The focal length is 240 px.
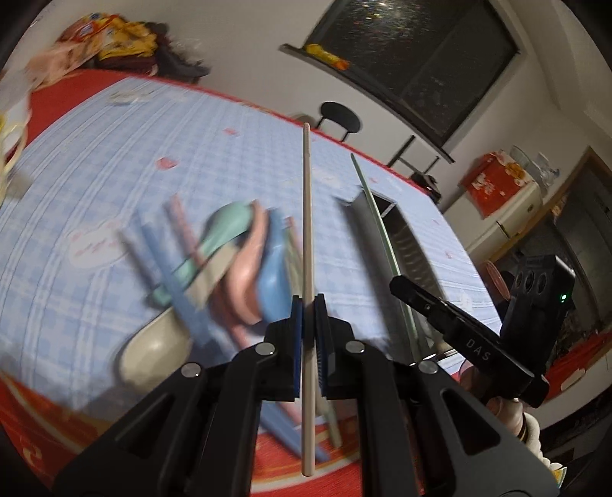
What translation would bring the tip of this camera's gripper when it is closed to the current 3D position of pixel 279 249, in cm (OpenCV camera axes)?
(-2.6, -3.0, 9.5)

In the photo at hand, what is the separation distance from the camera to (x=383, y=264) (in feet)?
1.030

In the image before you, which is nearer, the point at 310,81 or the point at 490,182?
the point at 310,81

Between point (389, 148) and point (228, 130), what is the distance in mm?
1428

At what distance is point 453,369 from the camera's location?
25.8 cm

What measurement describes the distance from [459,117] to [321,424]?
2194 millimetres

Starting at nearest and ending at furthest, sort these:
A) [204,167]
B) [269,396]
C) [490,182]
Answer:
[269,396] → [204,167] → [490,182]

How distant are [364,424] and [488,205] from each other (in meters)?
2.095

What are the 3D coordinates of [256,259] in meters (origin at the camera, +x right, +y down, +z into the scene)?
(-0.044, 0.012, 0.203)

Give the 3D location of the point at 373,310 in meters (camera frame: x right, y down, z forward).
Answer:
(0.079, 0.076, 0.259)

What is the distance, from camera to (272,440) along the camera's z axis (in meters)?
0.121

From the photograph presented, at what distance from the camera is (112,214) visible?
16.0 cm

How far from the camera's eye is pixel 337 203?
14.83 inches

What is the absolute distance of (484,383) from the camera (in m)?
0.125

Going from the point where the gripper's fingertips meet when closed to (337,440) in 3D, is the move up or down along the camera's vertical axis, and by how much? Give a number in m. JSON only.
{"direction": "down", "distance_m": 0.121}

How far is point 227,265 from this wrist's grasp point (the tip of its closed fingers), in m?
0.080

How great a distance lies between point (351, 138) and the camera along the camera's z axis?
4.580 ft

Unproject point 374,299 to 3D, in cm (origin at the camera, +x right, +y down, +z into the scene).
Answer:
(8.3, 6.6, 27.2)

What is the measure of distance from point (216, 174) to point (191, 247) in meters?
0.124

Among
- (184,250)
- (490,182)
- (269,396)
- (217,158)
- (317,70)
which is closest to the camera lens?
(269,396)

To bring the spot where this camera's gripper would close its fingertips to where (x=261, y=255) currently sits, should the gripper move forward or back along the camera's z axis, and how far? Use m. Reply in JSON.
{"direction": "forward", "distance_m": 0.079}

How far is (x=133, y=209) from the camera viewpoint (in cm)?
17.8

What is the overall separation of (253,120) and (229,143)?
15.1cm

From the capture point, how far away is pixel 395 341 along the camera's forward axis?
0.243 m

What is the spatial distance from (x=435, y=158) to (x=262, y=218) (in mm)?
1865

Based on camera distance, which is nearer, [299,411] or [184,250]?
[299,411]

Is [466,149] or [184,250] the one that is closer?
[184,250]
